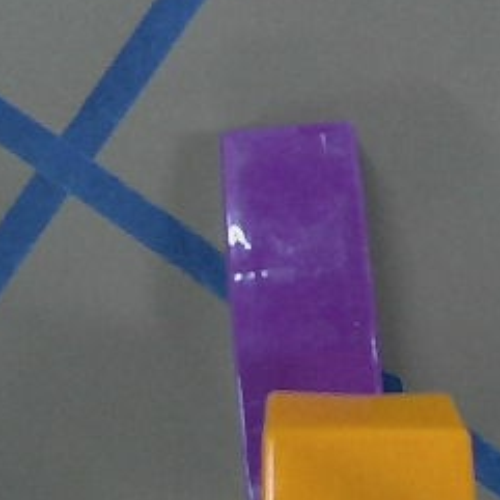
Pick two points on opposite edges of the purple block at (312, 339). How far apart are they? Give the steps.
True span ≈ 3.1 cm
Edges: (232, 348), (378, 333)
Span in pixels = sqrt((378 - 232)^2 + (348 - 333)^2) = 147 px
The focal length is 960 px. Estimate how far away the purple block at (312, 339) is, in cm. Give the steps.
Distance = focal length * true span / span in pixels = 960 * 3.1 / 147 = 20.2 cm
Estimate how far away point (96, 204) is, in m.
0.236
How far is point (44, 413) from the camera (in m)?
0.238
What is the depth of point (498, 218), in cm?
23.5
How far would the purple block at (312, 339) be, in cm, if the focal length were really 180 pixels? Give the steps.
Distance = focal length * true span / span in pixels = 180 * 3.1 / 147 = 3.8 cm
